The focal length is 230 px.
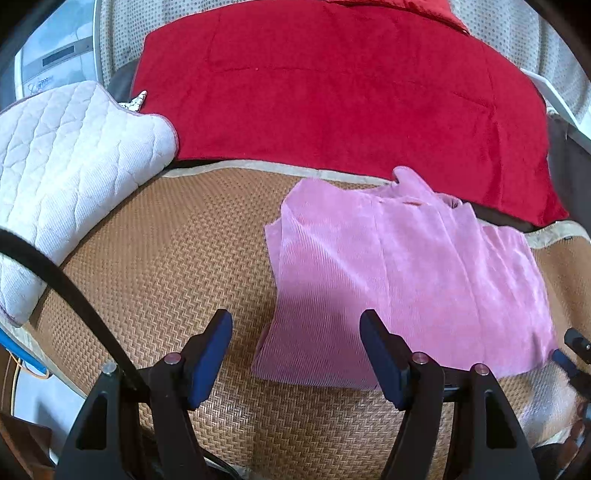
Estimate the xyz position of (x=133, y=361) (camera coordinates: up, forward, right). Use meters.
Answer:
(-0.115, 0.160, -0.157)

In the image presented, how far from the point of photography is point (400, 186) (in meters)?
0.312

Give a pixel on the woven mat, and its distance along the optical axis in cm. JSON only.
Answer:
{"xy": [153, 265], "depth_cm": 24.0}

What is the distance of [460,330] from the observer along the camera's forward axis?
0.141 metres

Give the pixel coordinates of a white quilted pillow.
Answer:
(67, 176)

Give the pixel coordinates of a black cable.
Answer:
(71,291)

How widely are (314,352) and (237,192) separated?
0.887 ft

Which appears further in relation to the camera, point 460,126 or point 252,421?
point 460,126

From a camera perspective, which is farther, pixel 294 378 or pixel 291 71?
pixel 291 71

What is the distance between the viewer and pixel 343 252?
21.4 cm

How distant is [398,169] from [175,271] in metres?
0.346

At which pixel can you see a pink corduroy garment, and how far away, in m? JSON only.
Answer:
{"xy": [404, 280], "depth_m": 0.187}

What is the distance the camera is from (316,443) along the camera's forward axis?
130 millimetres

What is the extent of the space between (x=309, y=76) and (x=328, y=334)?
0.462m

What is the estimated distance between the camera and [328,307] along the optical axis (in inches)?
6.74

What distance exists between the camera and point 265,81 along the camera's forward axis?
0.405 m

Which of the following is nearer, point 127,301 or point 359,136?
point 127,301

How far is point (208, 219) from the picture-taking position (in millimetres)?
299

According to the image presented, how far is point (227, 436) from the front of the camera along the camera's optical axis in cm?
13.2

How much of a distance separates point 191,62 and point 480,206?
76.9 cm

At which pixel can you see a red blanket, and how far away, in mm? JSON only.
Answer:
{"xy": [333, 97], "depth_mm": 394}

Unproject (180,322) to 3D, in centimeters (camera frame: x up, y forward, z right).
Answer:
(-7.9, 19.4, -11.0)
